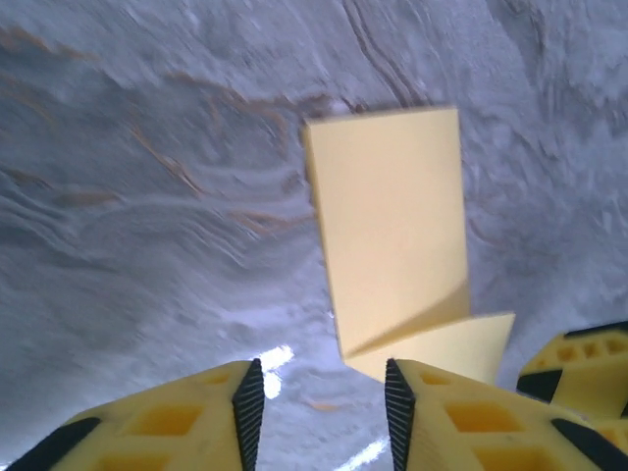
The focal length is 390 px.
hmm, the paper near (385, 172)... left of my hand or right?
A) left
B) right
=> B
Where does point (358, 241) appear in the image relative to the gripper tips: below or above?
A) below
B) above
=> B
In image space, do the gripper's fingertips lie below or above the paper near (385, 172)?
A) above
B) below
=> B
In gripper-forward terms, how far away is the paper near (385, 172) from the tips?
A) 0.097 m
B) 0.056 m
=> A
